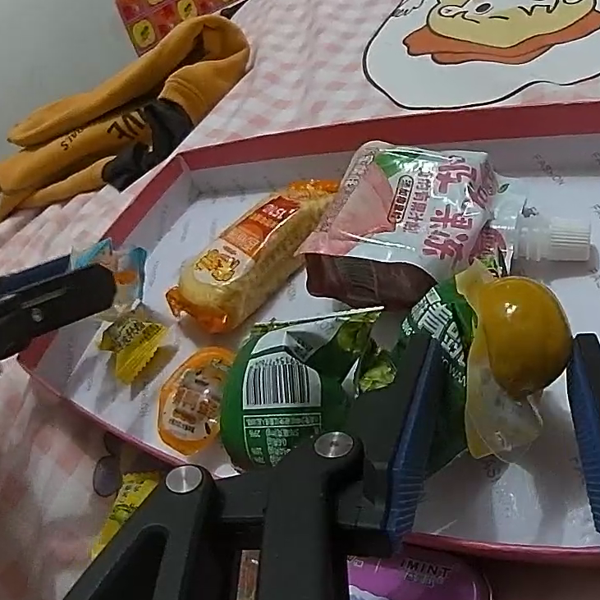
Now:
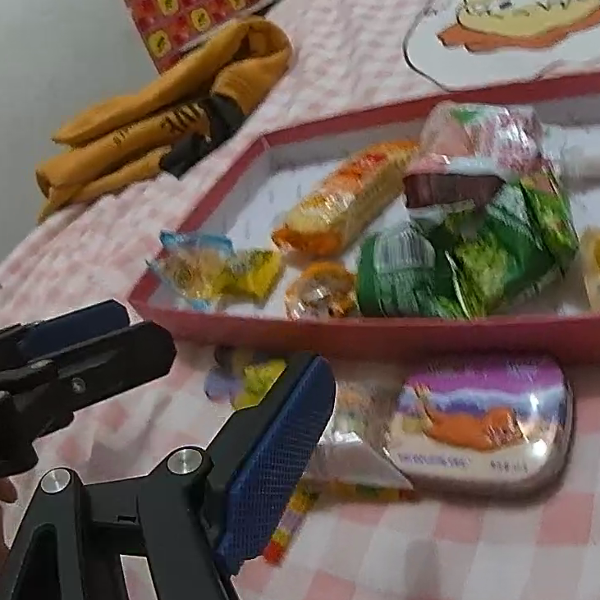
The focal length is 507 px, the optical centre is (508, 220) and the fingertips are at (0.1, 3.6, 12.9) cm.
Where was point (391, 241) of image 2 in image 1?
[264, 367]
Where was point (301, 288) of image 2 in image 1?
[177, 386]
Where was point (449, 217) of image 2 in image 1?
[343, 328]
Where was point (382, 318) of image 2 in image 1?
[249, 468]
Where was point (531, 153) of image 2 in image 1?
[474, 226]
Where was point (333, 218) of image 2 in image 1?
[226, 288]
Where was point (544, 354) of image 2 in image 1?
[456, 559]
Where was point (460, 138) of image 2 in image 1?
[380, 200]
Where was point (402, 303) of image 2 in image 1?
[274, 455]
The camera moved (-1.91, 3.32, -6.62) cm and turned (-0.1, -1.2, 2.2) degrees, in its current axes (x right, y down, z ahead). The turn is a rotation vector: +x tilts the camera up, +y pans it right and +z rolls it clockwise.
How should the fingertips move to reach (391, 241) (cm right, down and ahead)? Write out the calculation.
Same point in image 1: (264, 367)
Lens distortion: too large to triangulate
Estimated depth ≈ 18.9 cm
Right of the camera = (x − centre x) × depth / focal length = (391 − 508) × 18.9 / 507 = -4.4 cm
Down from the camera = (y − centre y) × depth / focal length = (241 − 220) × 18.9 / 507 = 0.8 cm
From the fingertips = (right, down, depth) − fingertips = (-4.4, 0.8, 18.9) − (0.1, 3.6, 12.9) = (-4.5, -2.8, 6.0) cm
If I closed now, would that point be between the fingertips? no
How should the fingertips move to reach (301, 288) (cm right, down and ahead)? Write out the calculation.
Same point in image 1: (177, 386)
Lens distortion: too large to triangulate
Estimated depth ≈ 21.4 cm
Right of the camera ≈ -9.4 cm
Down from the camera ≈ 3.1 cm
From the fingertips = (right, down, depth) − fingertips = (-9.4, 3.1, 21.4) − (0.1, 3.6, 12.9) = (-9.5, -0.5, 8.5) cm
If I closed now, would that point be between the fingertips? no
